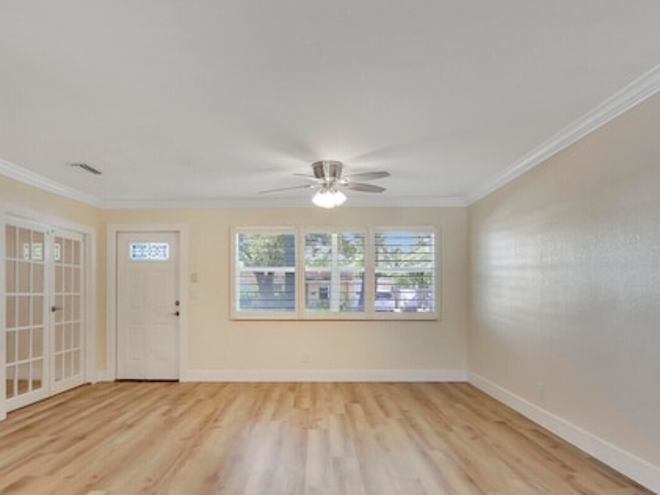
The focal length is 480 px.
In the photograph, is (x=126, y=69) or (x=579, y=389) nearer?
(x=126, y=69)

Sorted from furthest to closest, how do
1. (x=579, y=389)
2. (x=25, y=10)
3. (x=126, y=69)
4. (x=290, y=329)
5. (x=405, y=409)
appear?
(x=290, y=329) > (x=405, y=409) > (x=579, y=389) > (x=126, y=69) > (x=25, y=10)

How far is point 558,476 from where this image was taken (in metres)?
3.09

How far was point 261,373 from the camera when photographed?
242 inches

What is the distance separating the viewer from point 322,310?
6.31 m

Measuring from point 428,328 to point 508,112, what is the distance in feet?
11.6

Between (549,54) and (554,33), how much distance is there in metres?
0.21

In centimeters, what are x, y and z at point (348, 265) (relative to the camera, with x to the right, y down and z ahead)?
(24, 25, 641)

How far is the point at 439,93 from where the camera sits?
3022 mm

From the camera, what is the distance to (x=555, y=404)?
4.02m

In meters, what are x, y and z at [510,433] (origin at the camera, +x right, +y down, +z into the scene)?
(1.49, 1.55, 4.03)

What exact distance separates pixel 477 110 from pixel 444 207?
127 inches

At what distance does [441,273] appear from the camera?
21.0 ft

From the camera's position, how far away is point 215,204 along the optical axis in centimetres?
628

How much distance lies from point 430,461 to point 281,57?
277 cm

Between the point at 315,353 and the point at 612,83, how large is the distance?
4412 mm

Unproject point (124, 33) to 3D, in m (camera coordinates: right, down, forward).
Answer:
(-0.96, -1.00, 2.23)

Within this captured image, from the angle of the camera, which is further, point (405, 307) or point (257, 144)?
point (405, 307)

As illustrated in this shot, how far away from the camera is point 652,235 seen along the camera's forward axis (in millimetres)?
2956

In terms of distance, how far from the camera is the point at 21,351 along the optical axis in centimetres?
470

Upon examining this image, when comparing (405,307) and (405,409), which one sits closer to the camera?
(405,409)

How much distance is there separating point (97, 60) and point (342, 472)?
283 cm

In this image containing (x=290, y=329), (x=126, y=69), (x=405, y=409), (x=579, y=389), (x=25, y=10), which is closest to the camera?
(x=25, y=10)
